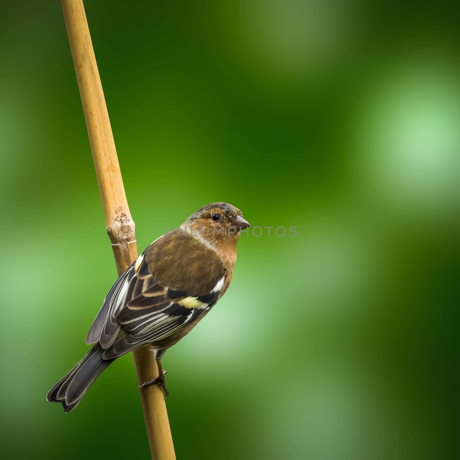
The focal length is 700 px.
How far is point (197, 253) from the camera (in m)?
0.39
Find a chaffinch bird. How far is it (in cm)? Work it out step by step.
Location: (160, 296)
Edges: (61, 403), (239, 211)
Size in pixels = √((239 - 61)² + (403 - 211)²) = 262 px
Real size ≈ 14.0 cm
Depth = focal length × real size / size in pixels = 700 × 14.0 / 262 = 37.4 cm
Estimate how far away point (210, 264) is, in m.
0.39
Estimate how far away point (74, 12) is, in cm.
34.0
